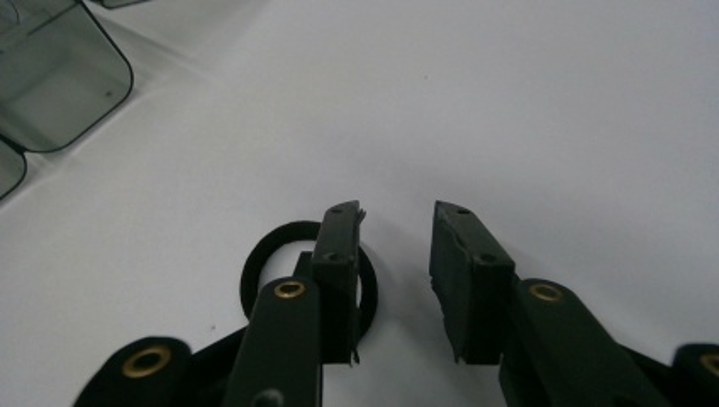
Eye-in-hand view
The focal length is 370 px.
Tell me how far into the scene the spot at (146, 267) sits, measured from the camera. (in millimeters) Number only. 138
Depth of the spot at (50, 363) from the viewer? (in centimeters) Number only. 12.4
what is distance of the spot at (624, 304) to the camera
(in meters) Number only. 0.111
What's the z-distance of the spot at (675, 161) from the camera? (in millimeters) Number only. 132
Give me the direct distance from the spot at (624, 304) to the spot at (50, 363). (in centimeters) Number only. 18.8
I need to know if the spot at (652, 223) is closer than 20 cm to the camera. yes
